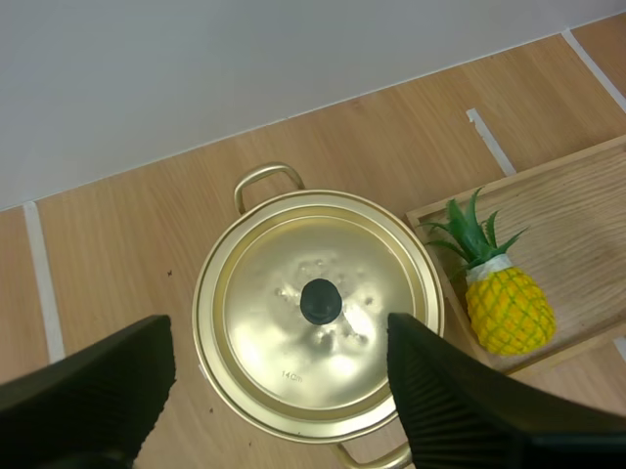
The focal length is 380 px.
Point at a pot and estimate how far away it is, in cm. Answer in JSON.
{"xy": [303, 280], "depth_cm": 26.3}
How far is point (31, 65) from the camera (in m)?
0.237
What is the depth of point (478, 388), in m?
0.066
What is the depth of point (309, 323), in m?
0.252
